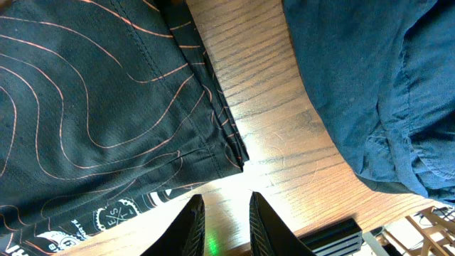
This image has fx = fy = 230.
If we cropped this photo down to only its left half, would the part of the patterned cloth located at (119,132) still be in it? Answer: yes
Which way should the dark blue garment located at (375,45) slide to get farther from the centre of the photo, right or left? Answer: right
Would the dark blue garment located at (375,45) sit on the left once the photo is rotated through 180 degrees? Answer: yes
